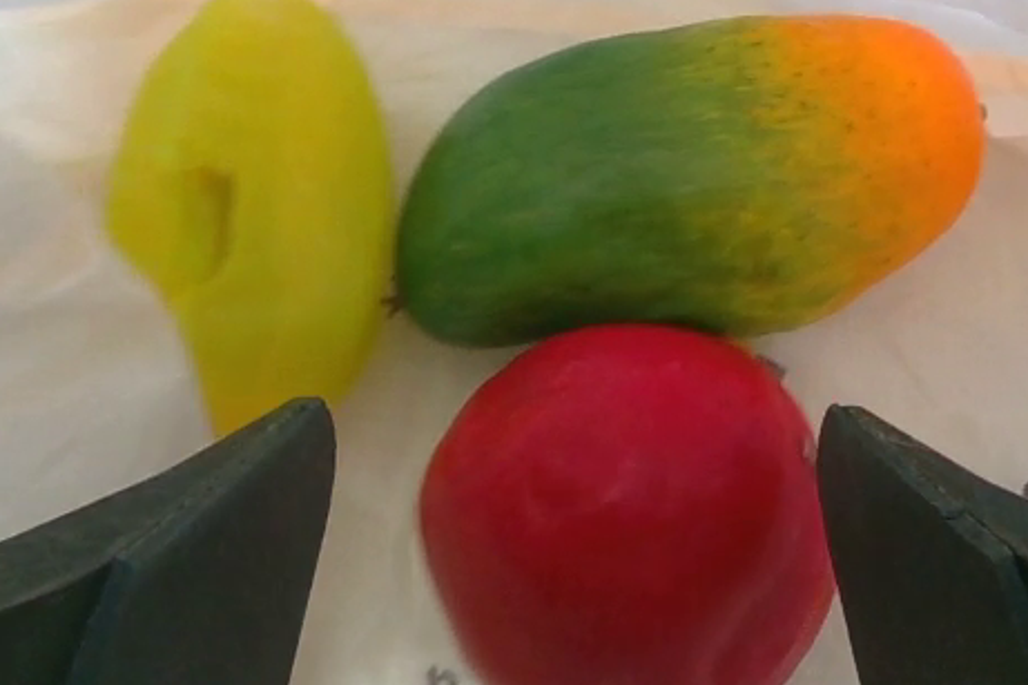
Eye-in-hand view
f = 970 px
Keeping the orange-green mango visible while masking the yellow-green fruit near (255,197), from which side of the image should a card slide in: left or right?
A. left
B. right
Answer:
A. left
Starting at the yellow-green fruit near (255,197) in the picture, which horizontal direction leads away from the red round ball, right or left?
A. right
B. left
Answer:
B. left
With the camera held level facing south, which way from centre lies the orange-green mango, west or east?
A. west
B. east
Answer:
A. west
